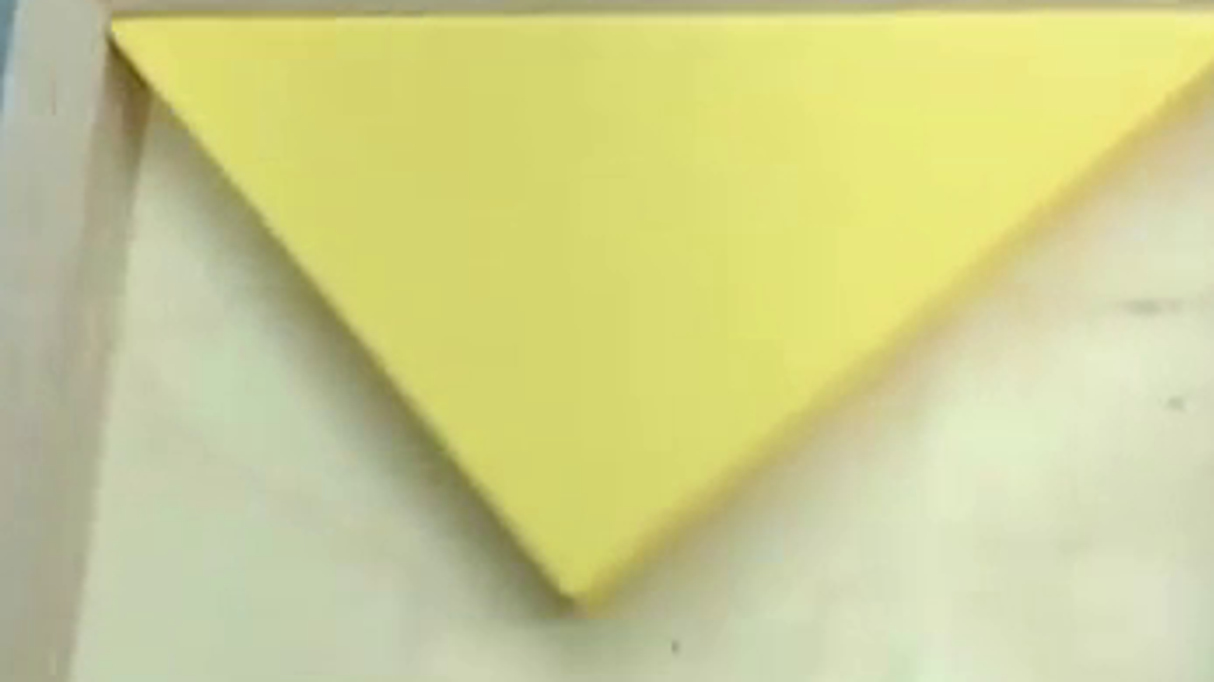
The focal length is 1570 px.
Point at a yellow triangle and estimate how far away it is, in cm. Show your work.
Position in the image: (617, 243)
Opposite edges: (689, 16), (691, 520)
Apparent span = sqrt((691 - 689)^2 + (520 - 16)^2) = 504 px
Physical span ≈ 4.1 cm
Distance = focal length * physical span / apparent span = 1570 * 4.1 / 504 = 12.8 cm
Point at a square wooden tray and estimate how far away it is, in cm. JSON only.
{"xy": [1075, 610], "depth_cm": 12.2}
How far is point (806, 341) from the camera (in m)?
0.121
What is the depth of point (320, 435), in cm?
13.9
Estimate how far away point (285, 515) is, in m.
0.139
